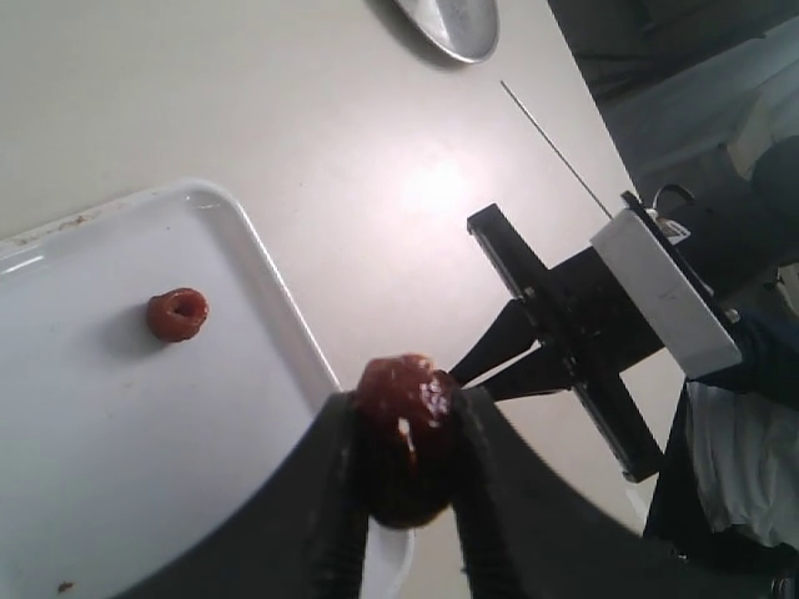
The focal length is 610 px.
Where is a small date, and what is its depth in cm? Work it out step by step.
Position in the image: (179, 313)
Edge pixels: (169, 291), (186, 339)
Span in the image = √((186 − 169)² + (339 − 291)²) = 51 px
Real span ≈ 2.5 cm
Distance from the camera = focal length × real span / span in the image = 610 × 2.5 / 51 = 29.9 cm
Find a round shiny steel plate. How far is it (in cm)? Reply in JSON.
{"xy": [452, 23], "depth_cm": 61.1}
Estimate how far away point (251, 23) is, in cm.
41.0
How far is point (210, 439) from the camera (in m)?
0.309
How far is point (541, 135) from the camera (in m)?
0.697
